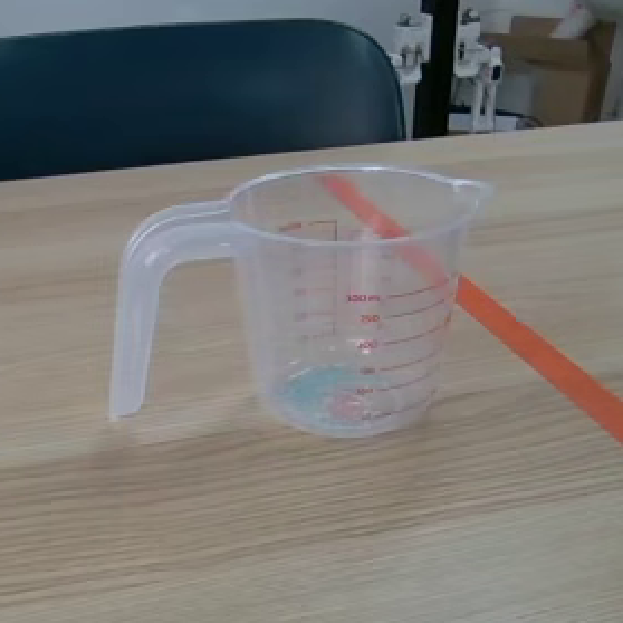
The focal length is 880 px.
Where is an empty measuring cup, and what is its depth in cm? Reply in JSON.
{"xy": [331, 295], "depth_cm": 29.9}
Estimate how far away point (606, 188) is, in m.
0.606
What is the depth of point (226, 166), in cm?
67.1
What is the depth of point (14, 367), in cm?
40.6
